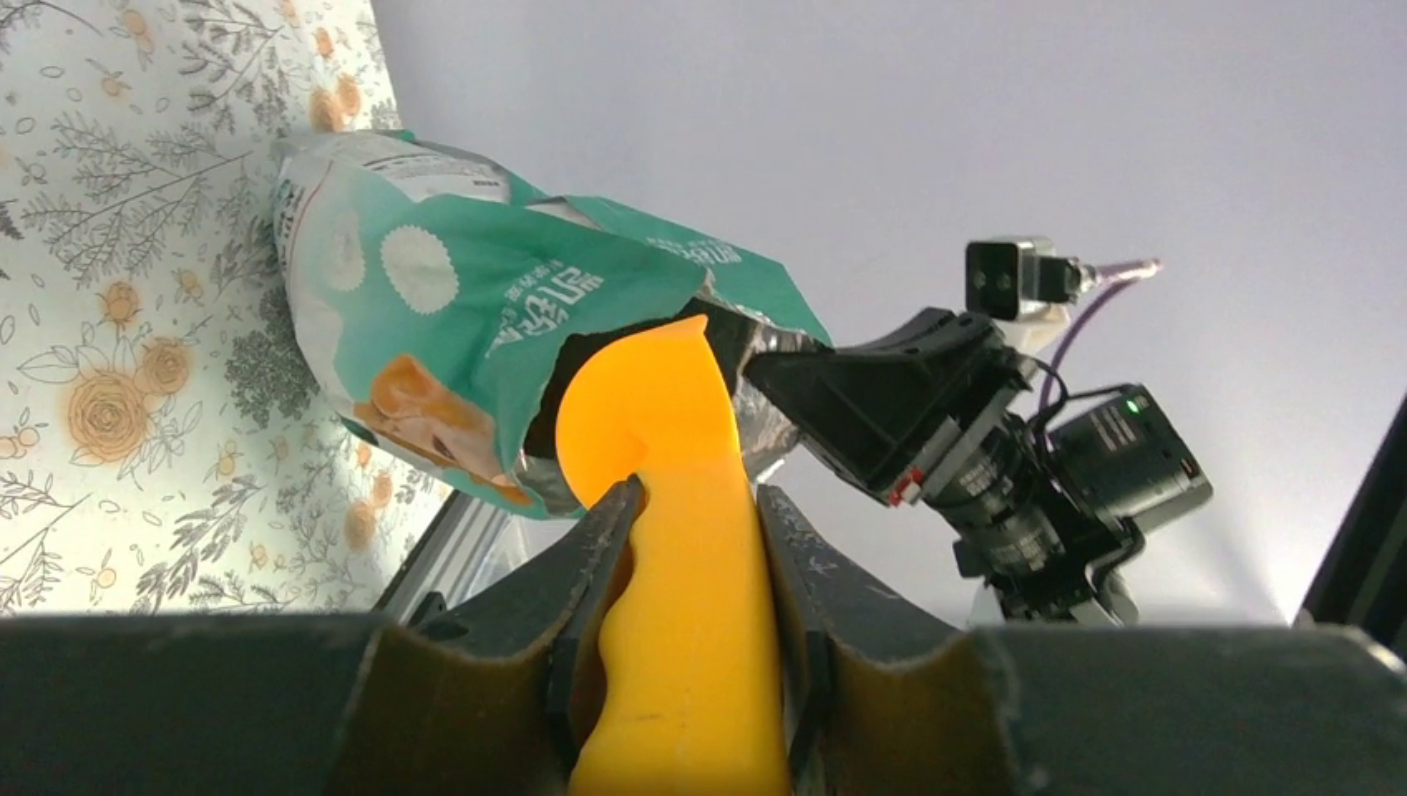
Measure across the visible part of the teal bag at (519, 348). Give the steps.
Physical size: about 15.1 cm
Endpoints: (470, 493), (570, 198)
Size in the image = sqrt((570 - 470)^2 + (493 - 198)^2) = 311 px
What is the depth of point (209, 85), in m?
0.411
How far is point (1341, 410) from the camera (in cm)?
71.7
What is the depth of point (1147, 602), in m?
0.873
